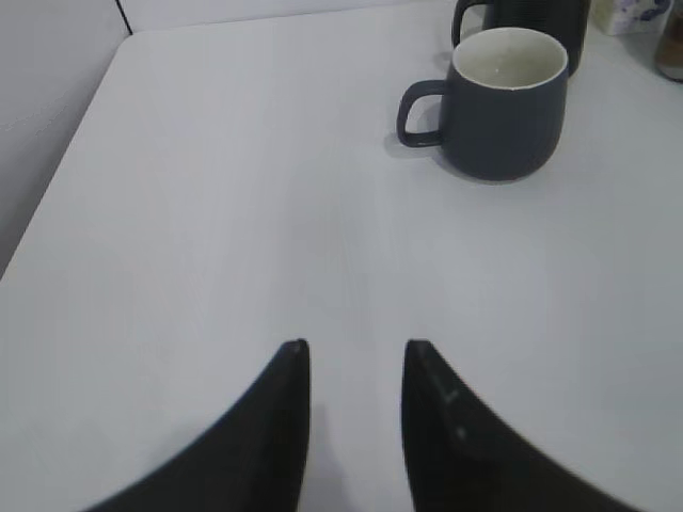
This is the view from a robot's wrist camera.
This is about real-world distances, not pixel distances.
> Measure the spot at pixel (568,378) to the spot at pixel (512,488), straight line. Tell me briefly.
Somewhere around 253mm.
> Of the spot at pixel (512,488) and the spot at pixel (316,142), which is a longer way from the camera? Tell me briefly.
It's the spot at pixel (316,142).
> depth of the spot at pixel (285,490)
Tell me briefly.
88mm.
> In terms of distance to the camera, which is greater: the spot at pixel (568,378) or the spot at pixel (438,203)? Tell me briefly.
The spot at pixel (438,203) is further.
> Distance from the spot at pixel (316,142) to the spot at pixel (248,245)? Tell me briefly.
Just about 124mm.
> Find the depth of the spot at pixel (248,245). Tell me briefly.
That's 379mm.
> What's the range from the camera to the spot at pixel (184,324)? Tell me briefly.
It's roughly 339mm from the lens.
